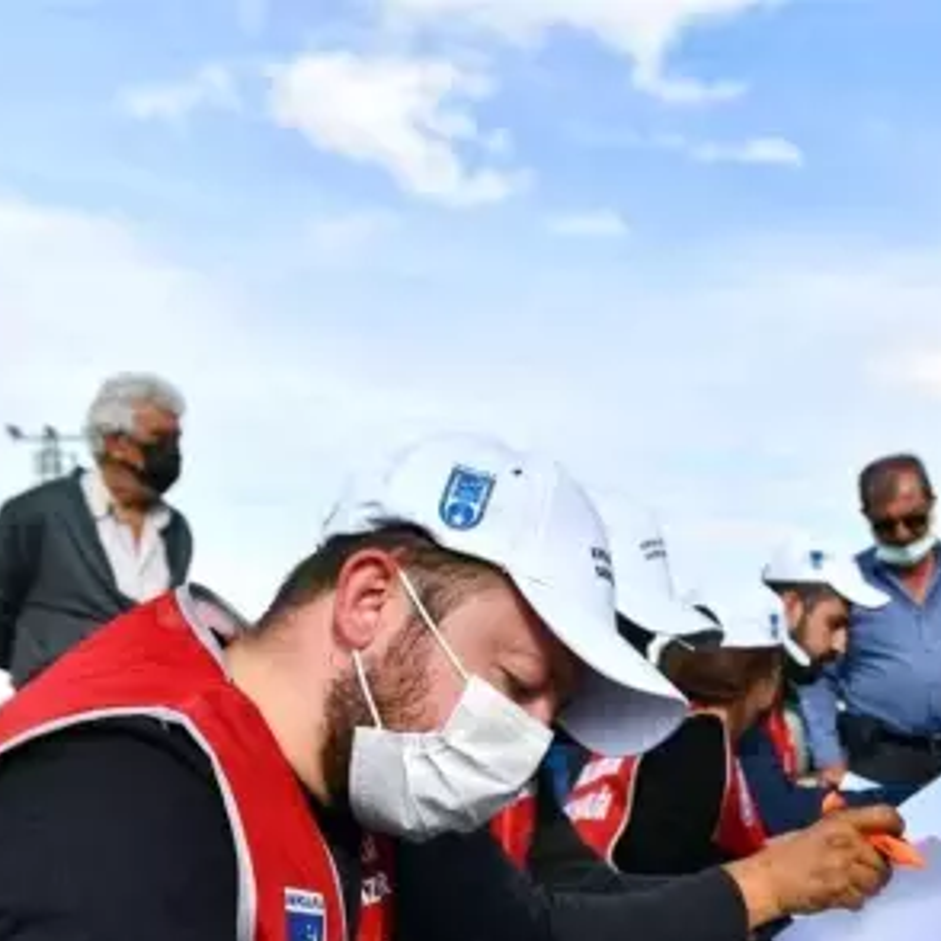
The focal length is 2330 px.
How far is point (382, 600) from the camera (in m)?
1.590
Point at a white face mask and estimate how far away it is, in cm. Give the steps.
Location: (443, 760)
Edges: (353, 811), (526, 712)
Size in pixels = √((526 − 353)² + (811 − 712)²) = 199 px
Physical size ≈ 13.9 cm
Distance from the camera = focal length × physical size / size in pixels = 2330 × 13.9 / 199 = 162.7 cm
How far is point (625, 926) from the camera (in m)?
2.092
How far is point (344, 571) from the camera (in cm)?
158.5
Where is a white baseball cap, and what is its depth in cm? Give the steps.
Location: (532, 558)
Edges: (414, 446), (676, 724)
Size in pixels = √((676 − 414)² + (724 − 446)²) = 382 px
Physical size ≈ 26.3 cm
Distance from the camera = focal length × physical size / size in pixels = 2330 × 26.3 / 382 = 160.4 cm
